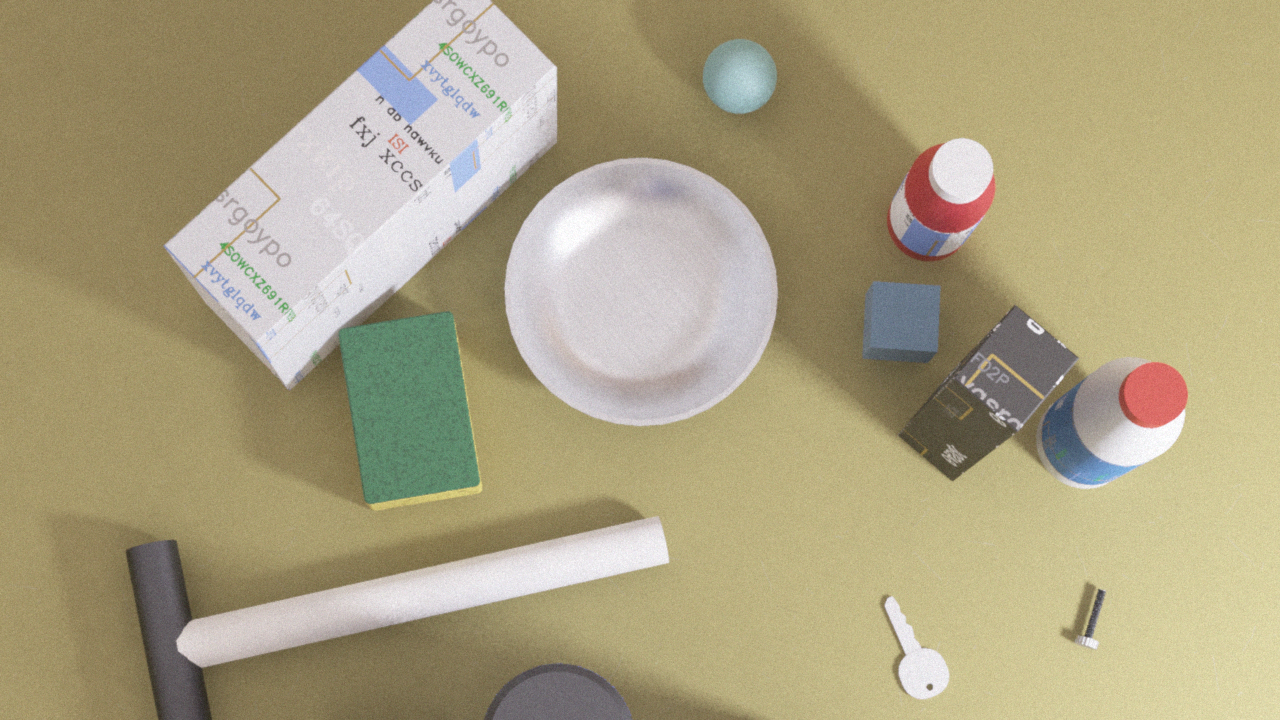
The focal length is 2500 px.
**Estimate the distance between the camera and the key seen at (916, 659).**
1.31 m

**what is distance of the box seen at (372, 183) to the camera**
1.20 m

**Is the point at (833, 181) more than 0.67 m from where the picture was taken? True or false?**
true

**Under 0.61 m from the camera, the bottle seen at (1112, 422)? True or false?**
false

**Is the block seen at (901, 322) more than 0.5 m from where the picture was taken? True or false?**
true

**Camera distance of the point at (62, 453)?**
1.32 m

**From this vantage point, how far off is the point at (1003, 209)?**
1.36 m

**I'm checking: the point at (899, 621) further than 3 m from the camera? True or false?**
false

